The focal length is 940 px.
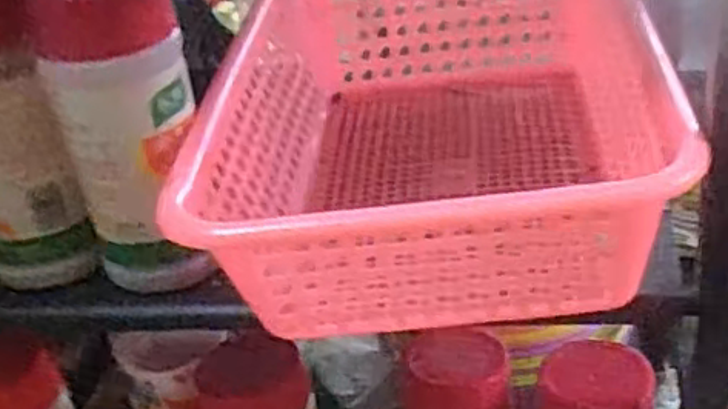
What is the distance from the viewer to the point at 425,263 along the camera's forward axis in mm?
397

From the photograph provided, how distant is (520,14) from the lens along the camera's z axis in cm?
63.7

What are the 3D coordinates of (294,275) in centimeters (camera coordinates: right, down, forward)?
(-3.0, 3.1, 40.9)

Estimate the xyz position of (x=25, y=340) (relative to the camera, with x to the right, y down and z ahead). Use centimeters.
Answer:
(-20.6, 8.4, 59.0)

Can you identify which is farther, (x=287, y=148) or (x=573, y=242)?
(x=287, y=148)

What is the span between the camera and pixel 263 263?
0.404m

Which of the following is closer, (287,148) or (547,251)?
(547,251)

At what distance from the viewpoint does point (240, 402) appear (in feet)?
1.864

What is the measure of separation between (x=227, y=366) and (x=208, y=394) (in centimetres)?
2.0

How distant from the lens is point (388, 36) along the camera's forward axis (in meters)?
0.648

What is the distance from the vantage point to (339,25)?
25.36 inches

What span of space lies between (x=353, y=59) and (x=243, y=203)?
0.667ft

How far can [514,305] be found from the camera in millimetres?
421

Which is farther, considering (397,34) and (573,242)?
(397,34)

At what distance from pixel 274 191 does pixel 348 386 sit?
0.887 ft

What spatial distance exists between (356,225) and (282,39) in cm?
25.2

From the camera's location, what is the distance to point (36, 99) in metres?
0.482

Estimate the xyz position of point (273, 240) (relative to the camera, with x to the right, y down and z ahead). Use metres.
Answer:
(-0.037, 0.015, 0.395)

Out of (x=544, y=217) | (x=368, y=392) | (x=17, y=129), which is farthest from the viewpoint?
(x=368, y=392)

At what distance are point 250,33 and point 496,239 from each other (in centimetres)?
24.8

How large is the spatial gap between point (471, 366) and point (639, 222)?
170 mm

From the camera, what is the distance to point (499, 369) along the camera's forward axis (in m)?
0.525

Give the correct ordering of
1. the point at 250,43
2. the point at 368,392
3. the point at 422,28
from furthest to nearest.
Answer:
the point at 368,392, the point at 422,28, the point at 250,43
